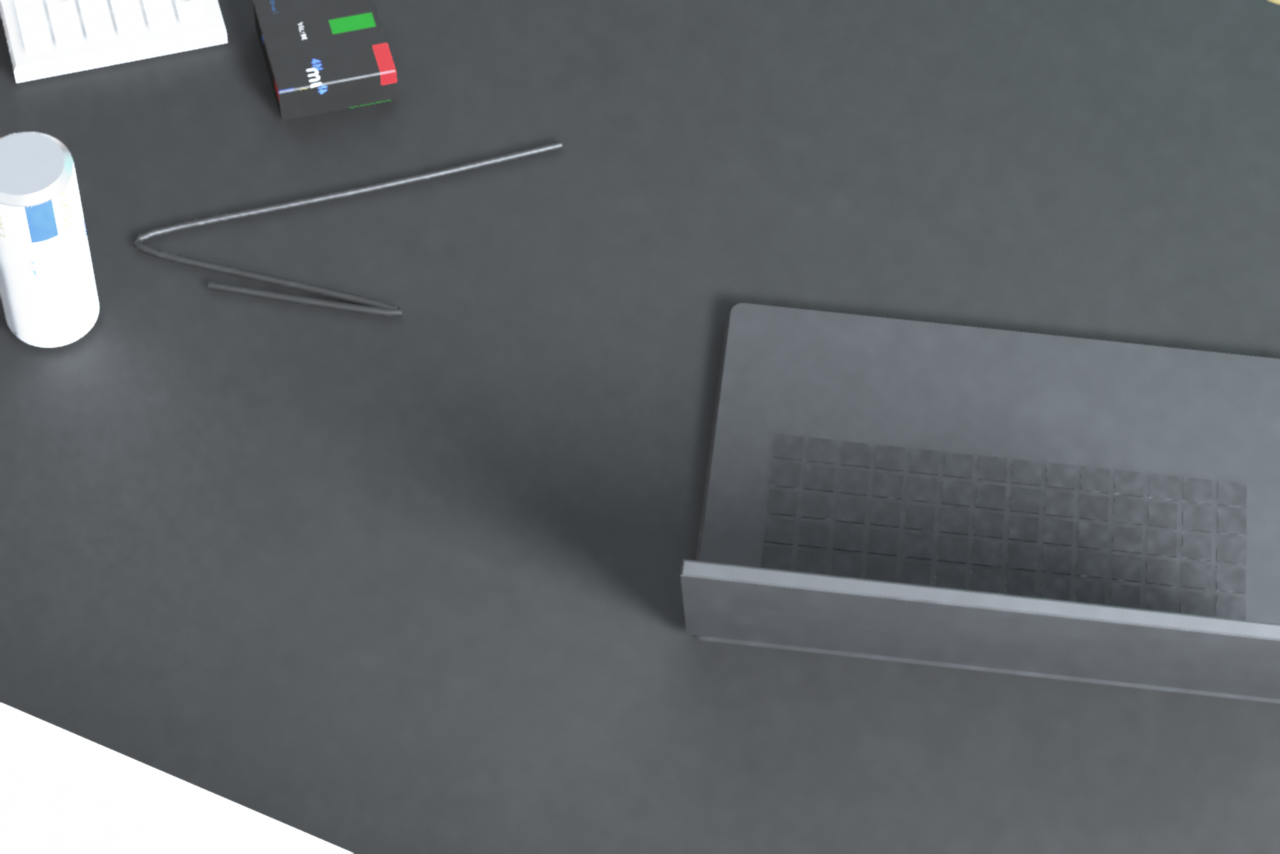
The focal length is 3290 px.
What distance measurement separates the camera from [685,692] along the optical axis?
1.758 meters

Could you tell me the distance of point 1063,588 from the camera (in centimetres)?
178.7

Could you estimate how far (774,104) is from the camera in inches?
78.94

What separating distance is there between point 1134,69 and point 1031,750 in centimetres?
49.5

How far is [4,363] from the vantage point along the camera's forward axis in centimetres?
187.7

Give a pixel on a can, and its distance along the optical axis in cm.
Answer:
(43, 243), 180.5 cm

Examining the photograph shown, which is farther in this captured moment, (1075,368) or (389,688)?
(1075,368)

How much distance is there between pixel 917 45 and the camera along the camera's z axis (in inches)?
80.17

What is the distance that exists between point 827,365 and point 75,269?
1.399ft

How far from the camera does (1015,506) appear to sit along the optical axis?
1.818 m

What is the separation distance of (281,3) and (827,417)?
440 mm

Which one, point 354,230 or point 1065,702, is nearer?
point 1065,702

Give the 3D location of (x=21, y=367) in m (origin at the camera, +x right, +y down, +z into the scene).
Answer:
(-0.352, -0.034, 1.875)

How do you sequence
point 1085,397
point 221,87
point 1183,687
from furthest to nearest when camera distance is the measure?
point 221,87 > point 1085,397 > point 1183,687

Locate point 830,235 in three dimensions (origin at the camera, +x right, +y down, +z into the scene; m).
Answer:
(0.112, -0.113, 1.945)

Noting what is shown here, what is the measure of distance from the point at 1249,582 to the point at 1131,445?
10.7 cm

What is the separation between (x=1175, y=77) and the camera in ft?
6.645

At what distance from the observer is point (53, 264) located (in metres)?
1.822
